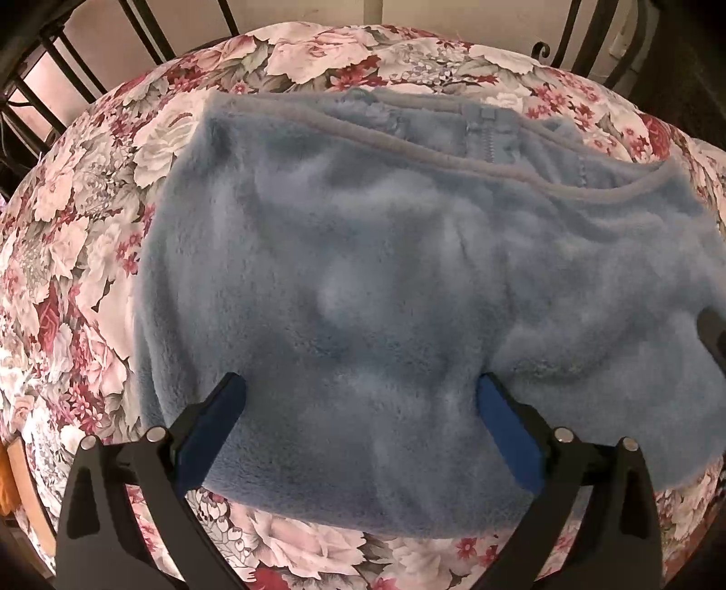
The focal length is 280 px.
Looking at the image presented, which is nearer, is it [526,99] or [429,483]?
[429,483]

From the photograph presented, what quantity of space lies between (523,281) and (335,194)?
0.091 m

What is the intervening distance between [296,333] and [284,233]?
0.139 feet

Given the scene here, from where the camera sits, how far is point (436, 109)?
122mm

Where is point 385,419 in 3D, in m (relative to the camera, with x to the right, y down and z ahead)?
(0.010, 0.049, 0.107)

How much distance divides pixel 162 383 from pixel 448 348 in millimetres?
133

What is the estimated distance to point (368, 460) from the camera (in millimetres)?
104

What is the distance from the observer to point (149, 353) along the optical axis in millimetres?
109

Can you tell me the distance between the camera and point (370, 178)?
116 millimetres

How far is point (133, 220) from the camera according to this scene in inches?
6.19

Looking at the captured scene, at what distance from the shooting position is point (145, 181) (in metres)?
0.154

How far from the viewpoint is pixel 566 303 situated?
10.5cm

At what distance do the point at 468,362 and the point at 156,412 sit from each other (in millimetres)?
157

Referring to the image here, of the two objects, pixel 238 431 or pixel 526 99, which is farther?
pixel 526 99

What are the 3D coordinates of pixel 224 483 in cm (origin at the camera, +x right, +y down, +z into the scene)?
(-6.5, 8.8, 10.1)

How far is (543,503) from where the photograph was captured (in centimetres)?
4.1

